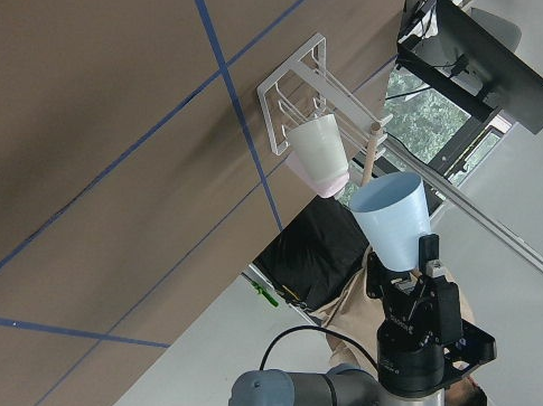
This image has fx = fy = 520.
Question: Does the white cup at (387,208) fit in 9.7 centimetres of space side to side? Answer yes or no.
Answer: Yes

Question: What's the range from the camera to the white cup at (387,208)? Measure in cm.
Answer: 52.3 centimetres

